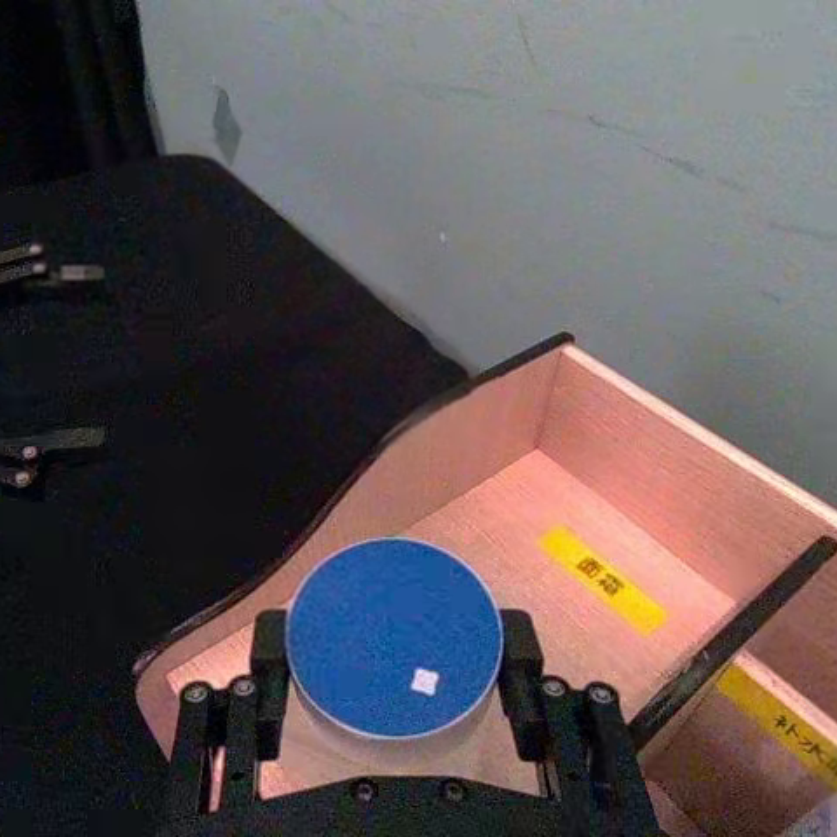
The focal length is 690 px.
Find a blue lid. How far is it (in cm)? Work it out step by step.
Location: (394, 626)
Edges: (286, 638), (501, 638)
Span in the image = 501 − 286 = 215 px
Actual span ≈ 4.6 cm
Depth = focal length × actual span / span in the image = 690 × 4.6 / 215 = 14.8 cm
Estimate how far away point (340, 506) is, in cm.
22.6
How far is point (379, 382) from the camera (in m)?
0.46
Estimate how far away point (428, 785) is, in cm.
10.4
